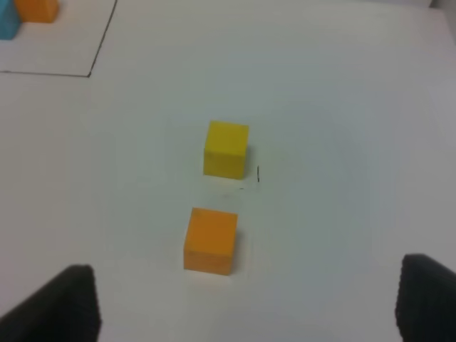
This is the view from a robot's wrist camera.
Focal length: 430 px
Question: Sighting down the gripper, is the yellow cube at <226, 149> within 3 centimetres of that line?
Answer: No

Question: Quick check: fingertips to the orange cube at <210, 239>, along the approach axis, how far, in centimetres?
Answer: Around 21 centimetres

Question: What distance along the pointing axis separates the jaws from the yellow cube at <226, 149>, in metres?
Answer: Around 0.30 metres

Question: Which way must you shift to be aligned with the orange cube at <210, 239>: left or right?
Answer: Left

